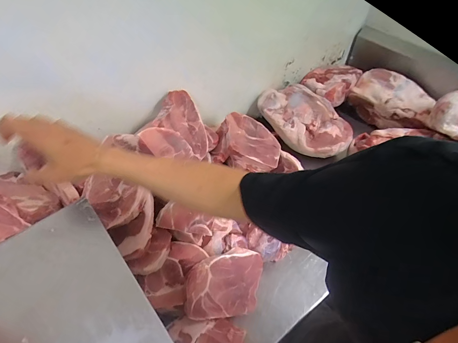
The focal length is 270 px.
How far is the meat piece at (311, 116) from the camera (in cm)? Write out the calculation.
Edge pixels: (271, 89), (333, 156)
Physical size ≈ 31.2 cm
Apparent size = sqrt((333 - 271)^2 + (156 - 89)^2) = 91 px
Distance from the camera = focal length * physical size / apparent size = 270 * 31.2 / 91 = 92.6 cm
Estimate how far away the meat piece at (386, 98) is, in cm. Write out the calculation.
Edge pixels: (347, 100), (434, 100)
Physical size ≈ 32.3 cm
Apparent size = 434 - 347 = 87 px
Distance from the camera = focal length * physical size / apparent size = 270 * 32.3 / 87 = 100.2 cm
